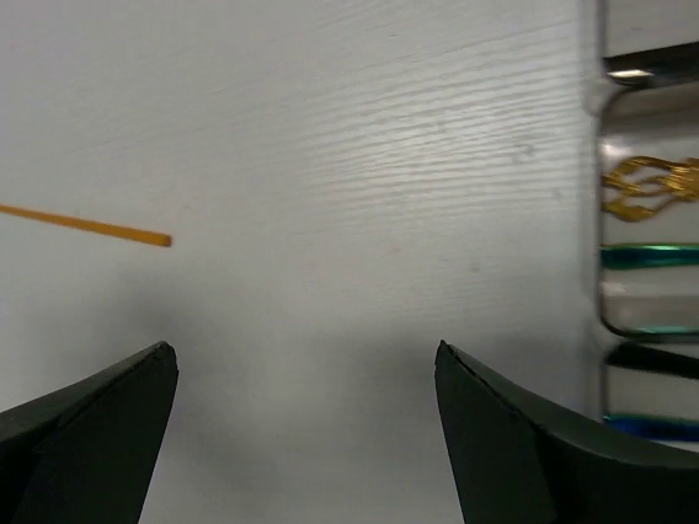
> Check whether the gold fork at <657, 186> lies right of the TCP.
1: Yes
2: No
1
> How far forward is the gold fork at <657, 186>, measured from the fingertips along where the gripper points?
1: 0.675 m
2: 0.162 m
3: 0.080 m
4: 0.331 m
3
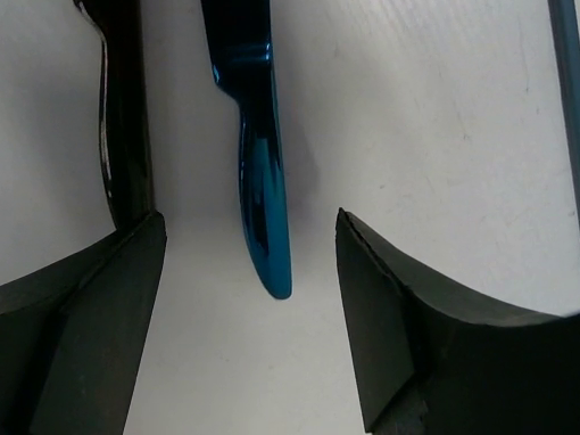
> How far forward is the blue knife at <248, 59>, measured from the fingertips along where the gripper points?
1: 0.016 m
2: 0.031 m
2
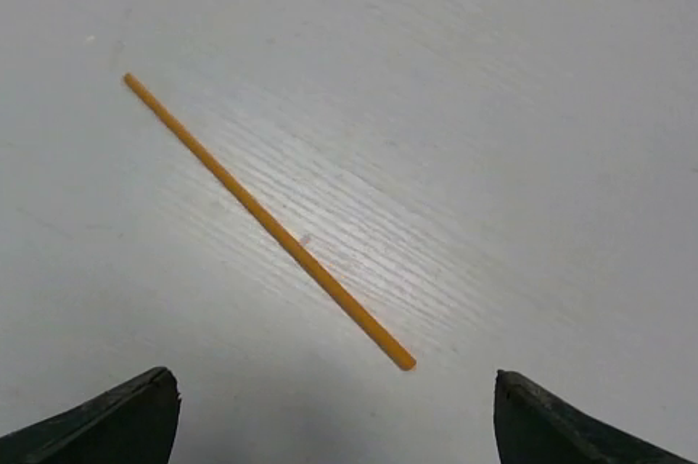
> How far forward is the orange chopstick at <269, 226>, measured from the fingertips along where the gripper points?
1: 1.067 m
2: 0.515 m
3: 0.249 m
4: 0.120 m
4
